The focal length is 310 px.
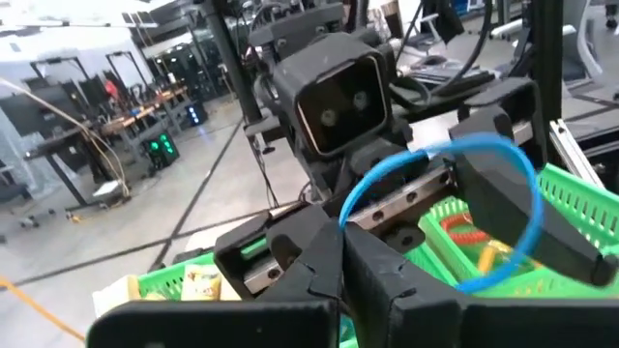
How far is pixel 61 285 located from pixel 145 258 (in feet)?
2.403

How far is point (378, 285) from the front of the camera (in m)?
0.065

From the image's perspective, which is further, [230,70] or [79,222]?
[79,222]

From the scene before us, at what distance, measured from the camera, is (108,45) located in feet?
15.499

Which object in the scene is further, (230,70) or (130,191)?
(130,191)

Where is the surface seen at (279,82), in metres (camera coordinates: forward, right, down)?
(0.167, -0.018, -0.050)

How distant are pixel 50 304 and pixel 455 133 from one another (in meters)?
3.064

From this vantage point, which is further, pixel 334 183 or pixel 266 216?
pixel 334 183

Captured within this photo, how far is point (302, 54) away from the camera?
164 mm

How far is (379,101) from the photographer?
166 mm

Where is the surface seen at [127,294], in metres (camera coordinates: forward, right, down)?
(0.247, -0.147, 0.093)

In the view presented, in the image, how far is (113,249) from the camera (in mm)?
2745

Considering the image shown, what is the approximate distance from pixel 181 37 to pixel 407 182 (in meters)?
5.998

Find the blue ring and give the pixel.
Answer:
[484, 142]

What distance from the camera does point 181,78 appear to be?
5.346 m

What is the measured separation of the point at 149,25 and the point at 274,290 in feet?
19.865

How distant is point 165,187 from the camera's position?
148.74 inches

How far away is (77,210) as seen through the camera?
12.584 feet
